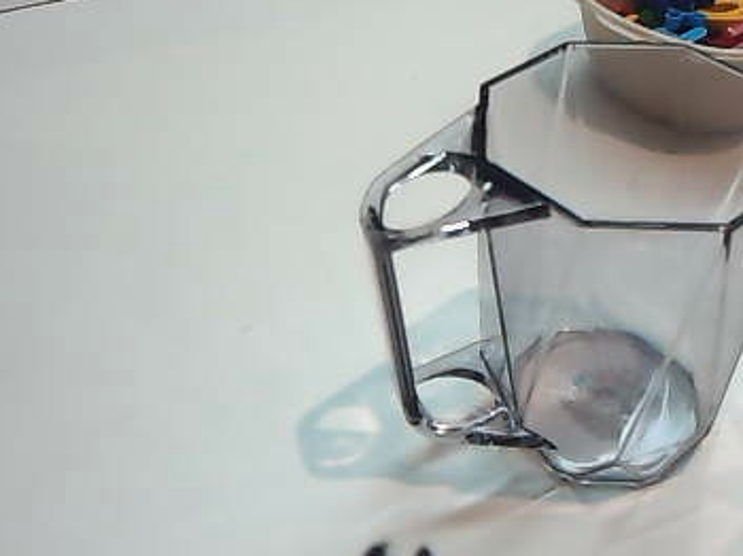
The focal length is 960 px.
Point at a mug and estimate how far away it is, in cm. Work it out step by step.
Position in the image: (631, 177)
Edge pixels: (485, 444), (644, 45)
Apparent span = sqrt((644 - 485)^2 + (444 - 45)^2) = 430 px
Physical span: about 11.5 cm
Depth = focal length * physical span / apparent span = 960 * 11.5 / 430 = 25.7 cm
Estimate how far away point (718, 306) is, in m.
0.223
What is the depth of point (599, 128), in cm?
26.7
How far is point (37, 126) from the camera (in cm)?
40.3
